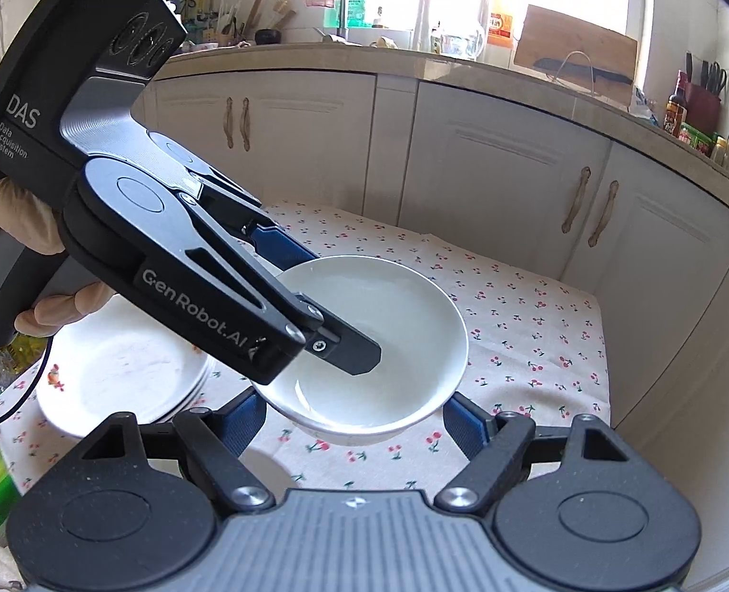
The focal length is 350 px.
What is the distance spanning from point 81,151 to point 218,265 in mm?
57

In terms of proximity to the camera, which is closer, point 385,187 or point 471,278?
point 471,278

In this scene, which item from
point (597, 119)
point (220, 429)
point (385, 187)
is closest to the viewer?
point (220, 429)

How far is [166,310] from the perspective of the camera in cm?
7.9

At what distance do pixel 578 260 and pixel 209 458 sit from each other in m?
0.739

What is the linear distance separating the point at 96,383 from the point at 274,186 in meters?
0.714

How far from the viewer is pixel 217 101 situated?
0.790 metres

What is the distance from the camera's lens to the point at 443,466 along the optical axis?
248 millimetres

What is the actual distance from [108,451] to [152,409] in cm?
21.1

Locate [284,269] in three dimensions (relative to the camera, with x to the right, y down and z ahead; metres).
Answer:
(-0.043, -0.014, 0.188)

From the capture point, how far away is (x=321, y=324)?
0.410ft

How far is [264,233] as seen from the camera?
0.609 ft

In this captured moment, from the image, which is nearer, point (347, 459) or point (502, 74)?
point (347, 459)

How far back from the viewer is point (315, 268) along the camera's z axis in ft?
0.605

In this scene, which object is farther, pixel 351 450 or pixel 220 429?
pixel 351 450

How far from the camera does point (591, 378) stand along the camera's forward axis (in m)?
0.327

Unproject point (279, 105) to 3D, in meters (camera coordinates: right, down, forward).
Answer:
(-0.196, -0.450, 0.734)

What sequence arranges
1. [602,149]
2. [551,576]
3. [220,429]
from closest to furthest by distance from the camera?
[551,576] < [220,429] < [602,149]

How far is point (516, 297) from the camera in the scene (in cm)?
43.8

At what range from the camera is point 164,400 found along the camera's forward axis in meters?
0.249

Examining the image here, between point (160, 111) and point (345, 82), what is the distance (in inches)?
26.09

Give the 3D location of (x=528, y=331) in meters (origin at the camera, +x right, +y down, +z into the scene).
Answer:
(0.193, 0.040, 0.387)

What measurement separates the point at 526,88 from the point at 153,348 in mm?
641
